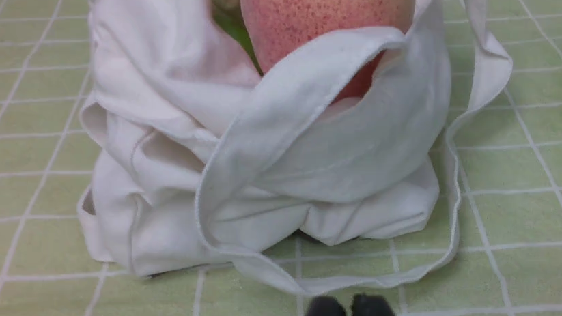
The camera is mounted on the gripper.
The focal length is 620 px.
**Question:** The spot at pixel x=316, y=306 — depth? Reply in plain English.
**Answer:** As far as I can tell, the spot at pixel x=316, y=306 is 108 millimeters from the camera.

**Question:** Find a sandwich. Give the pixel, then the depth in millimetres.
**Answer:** There isn't a sandwich in this view.

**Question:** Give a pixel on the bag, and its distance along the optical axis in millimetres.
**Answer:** x=333, y=167, 245 millimeters

